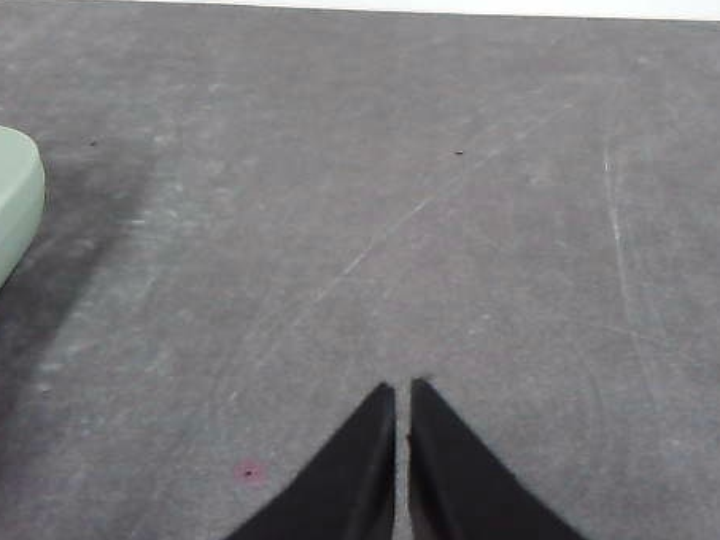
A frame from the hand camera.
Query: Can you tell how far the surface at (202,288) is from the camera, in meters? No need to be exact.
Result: 0.33 m.
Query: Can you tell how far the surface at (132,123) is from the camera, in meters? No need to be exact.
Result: 0.46 m.
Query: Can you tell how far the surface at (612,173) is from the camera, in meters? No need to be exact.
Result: 0.43 m.
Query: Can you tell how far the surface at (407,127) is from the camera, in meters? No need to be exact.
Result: 0.47 m.
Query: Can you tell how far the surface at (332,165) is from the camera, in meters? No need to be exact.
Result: 0.43 m.
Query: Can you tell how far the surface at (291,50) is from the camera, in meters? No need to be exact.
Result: 0.58 m.
